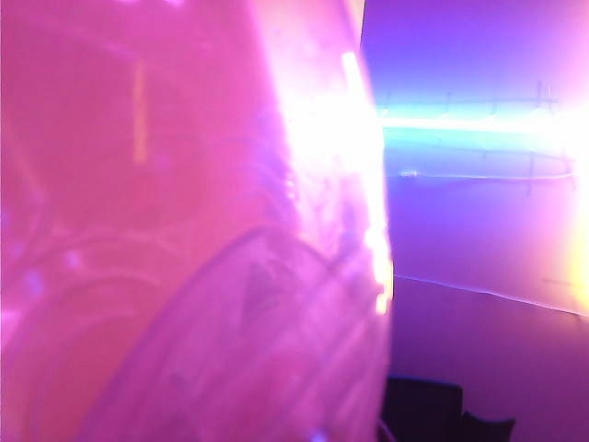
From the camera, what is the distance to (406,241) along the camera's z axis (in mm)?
1681

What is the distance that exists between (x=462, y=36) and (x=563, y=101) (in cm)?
42.7

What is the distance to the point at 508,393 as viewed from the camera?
1.58 m

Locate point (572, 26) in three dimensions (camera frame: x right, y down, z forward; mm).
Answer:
(935, -663, 1430)

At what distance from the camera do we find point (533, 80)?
1.49 m

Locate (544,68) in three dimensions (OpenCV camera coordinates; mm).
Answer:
(859, -531, 1476)

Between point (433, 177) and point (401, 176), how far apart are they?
12.3cm

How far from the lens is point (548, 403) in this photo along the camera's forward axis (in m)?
1.53

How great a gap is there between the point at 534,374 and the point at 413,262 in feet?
1.91

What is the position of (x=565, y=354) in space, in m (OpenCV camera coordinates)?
(0.952, 0.485, 1.504)

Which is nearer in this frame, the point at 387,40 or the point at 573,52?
the point at 573,52

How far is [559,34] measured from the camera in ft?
4.75

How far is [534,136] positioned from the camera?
1507 mm

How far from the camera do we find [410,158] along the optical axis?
166.4cm

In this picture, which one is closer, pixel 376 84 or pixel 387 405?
pixel 387 405

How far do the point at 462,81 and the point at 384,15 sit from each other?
1.343ft

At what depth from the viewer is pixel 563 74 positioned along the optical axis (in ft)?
4.78

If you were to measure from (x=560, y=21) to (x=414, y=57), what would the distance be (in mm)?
494

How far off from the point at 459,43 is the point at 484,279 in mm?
887

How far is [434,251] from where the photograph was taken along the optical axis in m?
1.65
